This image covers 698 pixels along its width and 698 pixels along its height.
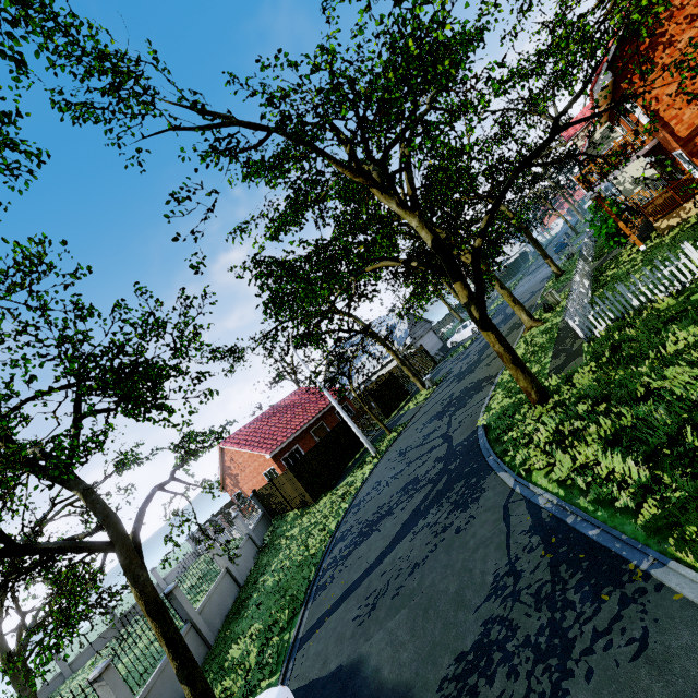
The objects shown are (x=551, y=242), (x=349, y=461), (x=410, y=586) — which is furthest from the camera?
(x=551, y=242)

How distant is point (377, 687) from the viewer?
228 inches

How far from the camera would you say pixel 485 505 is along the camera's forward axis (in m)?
8.11

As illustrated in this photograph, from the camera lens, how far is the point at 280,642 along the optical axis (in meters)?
9.37

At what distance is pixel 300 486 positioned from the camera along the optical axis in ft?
65.7

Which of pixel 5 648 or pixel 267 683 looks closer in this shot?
pixel 267 683

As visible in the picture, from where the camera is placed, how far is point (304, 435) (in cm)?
2844

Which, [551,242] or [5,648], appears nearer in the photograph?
[5,648]

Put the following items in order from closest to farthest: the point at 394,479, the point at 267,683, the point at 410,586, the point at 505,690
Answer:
the point at 505,690 < the point at 410,586 < the point at 267,683 < the point at 394,479

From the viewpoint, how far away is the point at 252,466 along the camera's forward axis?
27.8 metres

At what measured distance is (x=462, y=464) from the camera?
10938mm

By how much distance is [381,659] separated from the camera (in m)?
6.27

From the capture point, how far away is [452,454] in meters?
12.3

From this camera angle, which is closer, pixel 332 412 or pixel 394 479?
pixel 394 479

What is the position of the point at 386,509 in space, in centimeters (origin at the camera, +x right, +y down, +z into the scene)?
(130, 557, 1209)

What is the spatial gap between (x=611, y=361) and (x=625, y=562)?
6708 millimetres

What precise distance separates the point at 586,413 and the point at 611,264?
15.4m

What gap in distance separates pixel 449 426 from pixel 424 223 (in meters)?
8.89

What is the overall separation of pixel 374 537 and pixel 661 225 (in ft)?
60.3

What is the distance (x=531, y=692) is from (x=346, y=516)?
11194 millimetres

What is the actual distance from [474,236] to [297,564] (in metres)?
13.6

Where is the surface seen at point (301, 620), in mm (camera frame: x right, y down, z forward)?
(-1316, 7517, 9680)

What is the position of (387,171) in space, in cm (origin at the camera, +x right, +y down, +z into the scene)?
(106, -486, 958)
